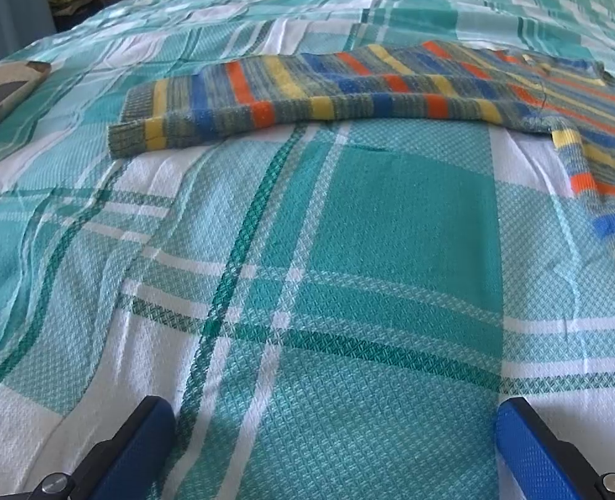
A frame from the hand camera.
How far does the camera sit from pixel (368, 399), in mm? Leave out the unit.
91
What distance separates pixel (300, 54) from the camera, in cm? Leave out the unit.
25.3
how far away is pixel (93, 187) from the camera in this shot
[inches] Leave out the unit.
6.4
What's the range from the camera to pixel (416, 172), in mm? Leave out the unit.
157
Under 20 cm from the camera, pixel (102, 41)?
No
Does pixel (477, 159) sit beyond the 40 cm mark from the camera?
No
